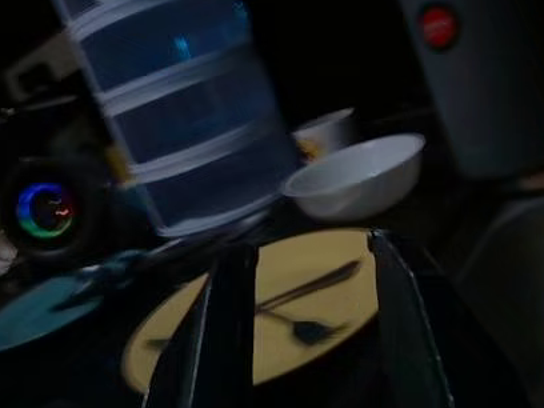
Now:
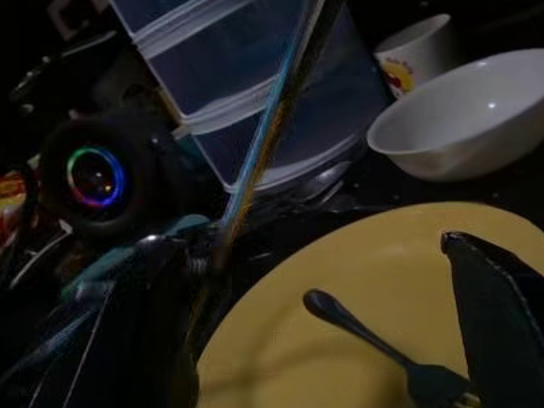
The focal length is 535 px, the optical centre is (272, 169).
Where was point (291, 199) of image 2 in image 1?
[217, 239]
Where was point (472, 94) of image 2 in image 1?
[362, 164]
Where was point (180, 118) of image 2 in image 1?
[129, 169]
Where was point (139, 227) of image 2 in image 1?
[79, 259]
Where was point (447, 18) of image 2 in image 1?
[351, 110]
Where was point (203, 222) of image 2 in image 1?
[141, 254]
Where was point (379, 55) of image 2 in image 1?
[296, 134]
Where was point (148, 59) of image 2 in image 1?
[112, 116]
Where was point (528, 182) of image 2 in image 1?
[393, 221]
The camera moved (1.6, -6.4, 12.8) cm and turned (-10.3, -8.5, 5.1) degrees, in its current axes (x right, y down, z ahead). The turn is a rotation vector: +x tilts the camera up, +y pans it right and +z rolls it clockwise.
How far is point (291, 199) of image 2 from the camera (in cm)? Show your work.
Same point in image 1: (217, 239)
Lens distortion: small
With the camera's turn undone = (217, 239) rotated by (10.3, 8.5, -5.1) degrees = (299, 143)
Parallax in y = 143 - 199 = -56 px
Pixels from centre = 143 - 169 = -26 px
Depth = (focal length * move down - pixels from centre * move ahead) / parallax = (535 * (-6.4) - (-26) * 12.8) / (-56) = (-3424 - (-332.8)) / (-56) = -3091.2 / (-56) = 55.2 cm
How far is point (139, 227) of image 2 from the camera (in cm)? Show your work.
Same point in image 1: (79, 259)
Lens distortion: small
With the camera's turn undone = (79, 259) rotated by (10.3, 8.5, -5.1) degrees = (171, 173)
Parallax in y = 173 - 227 = -54 px
Pixels from centre = 173 - 169 = 4 px
Depth = (focal length * move down - pixels from centre * move ahead) / parallax = (535 * (-6.4) - 4 * 12.8) / (-54) = (-3424 - 51.2) / (-54) = -3475.2 / (-54) = 64.4 cm
